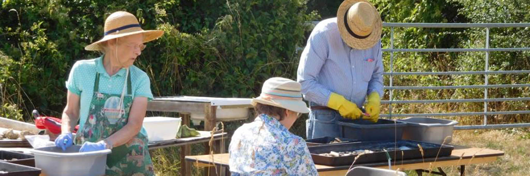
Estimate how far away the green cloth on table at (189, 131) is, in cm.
500.8
